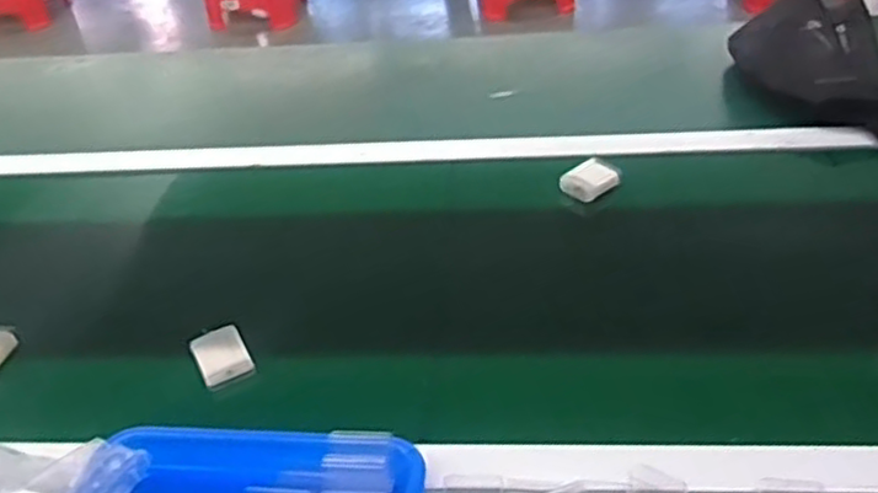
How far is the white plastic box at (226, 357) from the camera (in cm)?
68.7
